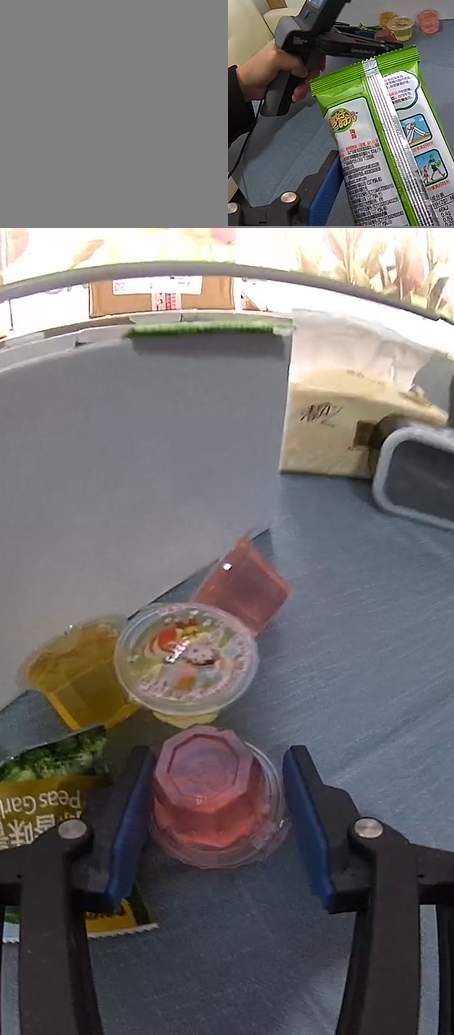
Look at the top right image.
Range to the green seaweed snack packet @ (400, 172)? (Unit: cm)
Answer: About 10.4 centimeters.
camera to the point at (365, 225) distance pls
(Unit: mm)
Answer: About 99 millimeters.
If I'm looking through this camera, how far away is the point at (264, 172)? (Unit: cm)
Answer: About 28.1 centimeters.
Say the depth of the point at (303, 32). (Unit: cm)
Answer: About 22.3 centimeters.
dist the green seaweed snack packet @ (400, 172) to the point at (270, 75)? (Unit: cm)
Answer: About 21.0 centimeters.
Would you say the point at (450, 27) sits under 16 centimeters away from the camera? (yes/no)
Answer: No.
